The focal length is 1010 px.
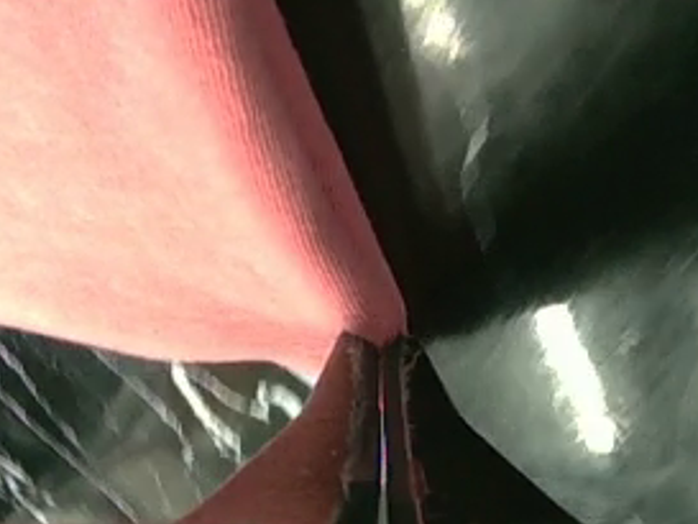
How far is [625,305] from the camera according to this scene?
123 millimetres

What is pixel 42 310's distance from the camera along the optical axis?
19.1cm

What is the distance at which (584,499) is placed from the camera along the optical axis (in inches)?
6.34

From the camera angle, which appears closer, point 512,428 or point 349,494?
point 349,494

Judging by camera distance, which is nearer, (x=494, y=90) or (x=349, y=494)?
(x=349, y=494)

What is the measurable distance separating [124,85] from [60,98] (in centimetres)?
1.6

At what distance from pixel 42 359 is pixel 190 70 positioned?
15.7 cm

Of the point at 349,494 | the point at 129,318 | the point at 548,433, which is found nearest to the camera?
the point at 349,494

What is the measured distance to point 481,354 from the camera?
5.81 inches

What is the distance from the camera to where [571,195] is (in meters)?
0.115

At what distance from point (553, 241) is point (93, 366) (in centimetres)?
14.8

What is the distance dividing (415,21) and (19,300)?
0.374ft

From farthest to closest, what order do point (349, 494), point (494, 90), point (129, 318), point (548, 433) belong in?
point (129, 318), point (548, 433), point (494, 90), point (349, 494)

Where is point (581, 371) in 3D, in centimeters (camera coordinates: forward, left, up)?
(13.7, -3.2, -1.5)

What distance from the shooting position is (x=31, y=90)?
142mm

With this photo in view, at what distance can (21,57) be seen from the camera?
0.450 ft

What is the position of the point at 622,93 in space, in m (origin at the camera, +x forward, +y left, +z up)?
(0.101, -0.028, 0.017)

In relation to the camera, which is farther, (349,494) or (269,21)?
(269,21)

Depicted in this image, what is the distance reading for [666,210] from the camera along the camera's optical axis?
0.109 m

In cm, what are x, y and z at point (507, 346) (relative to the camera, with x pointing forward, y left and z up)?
(14.3, -2.3, -1.2)

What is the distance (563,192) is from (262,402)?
4.06 inches

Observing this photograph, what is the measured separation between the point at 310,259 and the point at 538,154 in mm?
35

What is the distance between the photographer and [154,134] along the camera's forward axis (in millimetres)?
132
